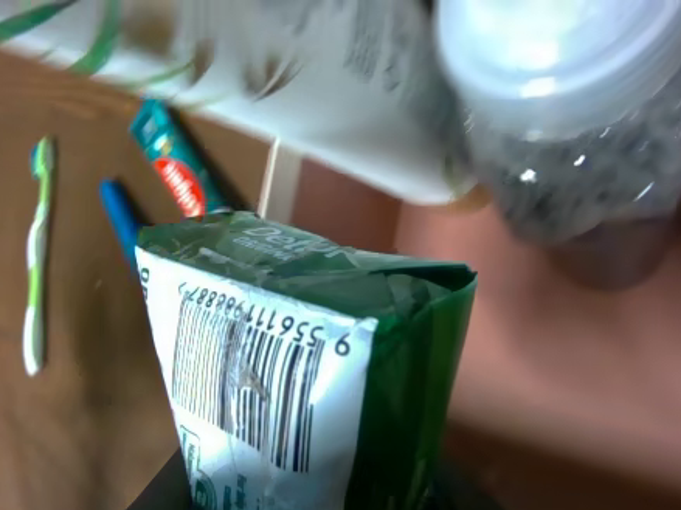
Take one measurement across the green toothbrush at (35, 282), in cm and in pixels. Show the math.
Physical span ≈ 19.0 cm
Edges: (30, 376), (45, 137)
Span in pixels = √((45 - 30)² + (376 - 137)²) = 239 px
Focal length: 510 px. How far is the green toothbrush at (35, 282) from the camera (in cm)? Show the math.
Distance from the camera = focal length × physical span / span in pixels = 510 × 19.0 / 239 = 40.5 cm
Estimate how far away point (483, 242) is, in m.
0.21
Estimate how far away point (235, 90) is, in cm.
9.1
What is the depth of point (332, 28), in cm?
9.9
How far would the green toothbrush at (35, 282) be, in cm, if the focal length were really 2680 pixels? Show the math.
Distance from the camera = focal length × physical span / span in pixels = 2680 × 19.0 / 239 = 213.1 cm
